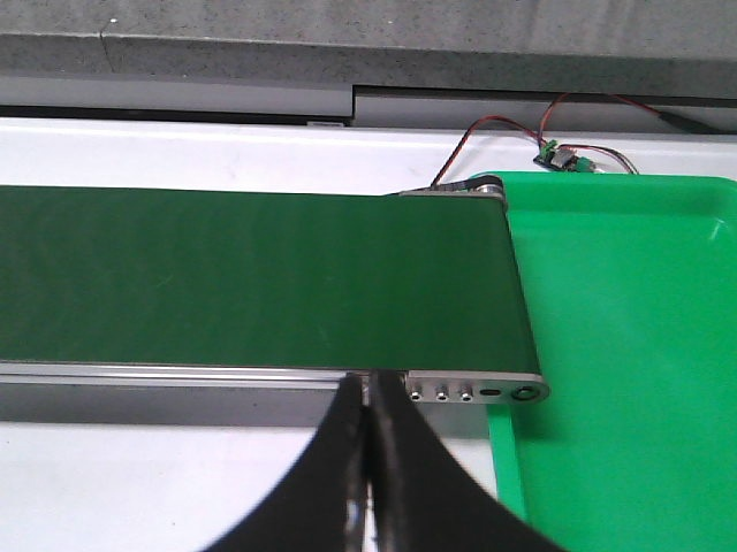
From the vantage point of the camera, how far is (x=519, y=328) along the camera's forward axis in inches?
13.10

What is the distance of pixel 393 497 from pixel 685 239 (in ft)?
1.604

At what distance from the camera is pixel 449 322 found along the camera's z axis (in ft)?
1.103

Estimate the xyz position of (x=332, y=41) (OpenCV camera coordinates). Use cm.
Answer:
(-2.9, -19.8, 51.1)

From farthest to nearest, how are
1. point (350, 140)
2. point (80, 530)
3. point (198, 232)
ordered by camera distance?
point (350, 140) > point (198, 232) > point (80, 530)

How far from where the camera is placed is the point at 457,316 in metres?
0.339

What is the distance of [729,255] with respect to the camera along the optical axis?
46.9cm

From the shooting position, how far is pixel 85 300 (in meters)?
0.342

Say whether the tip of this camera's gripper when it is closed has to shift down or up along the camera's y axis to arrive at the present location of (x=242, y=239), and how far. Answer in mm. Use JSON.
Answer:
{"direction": "up", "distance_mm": 47}

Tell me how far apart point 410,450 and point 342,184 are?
1.491 feet

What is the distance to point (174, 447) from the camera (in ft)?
1.154

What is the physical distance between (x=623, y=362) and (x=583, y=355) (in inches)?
1.05

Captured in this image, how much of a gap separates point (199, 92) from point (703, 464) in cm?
51.7

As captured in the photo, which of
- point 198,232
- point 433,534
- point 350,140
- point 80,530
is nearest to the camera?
point 433,534

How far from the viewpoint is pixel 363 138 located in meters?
0.572

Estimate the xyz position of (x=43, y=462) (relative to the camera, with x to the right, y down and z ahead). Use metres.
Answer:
(-0.192, 0.120, 0.342)

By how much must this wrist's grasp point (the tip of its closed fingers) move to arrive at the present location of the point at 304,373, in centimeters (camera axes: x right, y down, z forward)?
(-3.6, 3.0, 19.9)

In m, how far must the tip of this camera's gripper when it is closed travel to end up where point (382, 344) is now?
0.210

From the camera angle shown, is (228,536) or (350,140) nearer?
(228,536)

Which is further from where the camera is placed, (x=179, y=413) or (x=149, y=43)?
(x=149, y=43)

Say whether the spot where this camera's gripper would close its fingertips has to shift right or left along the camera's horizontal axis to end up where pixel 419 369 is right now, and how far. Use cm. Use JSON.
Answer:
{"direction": "right", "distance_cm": 2.8}

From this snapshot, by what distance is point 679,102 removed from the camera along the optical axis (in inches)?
22.20

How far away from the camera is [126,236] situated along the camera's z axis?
37.8 cm

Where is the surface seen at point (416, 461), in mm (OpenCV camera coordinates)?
(7, 28, 79)

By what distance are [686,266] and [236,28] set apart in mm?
438

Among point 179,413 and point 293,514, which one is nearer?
point 293,514
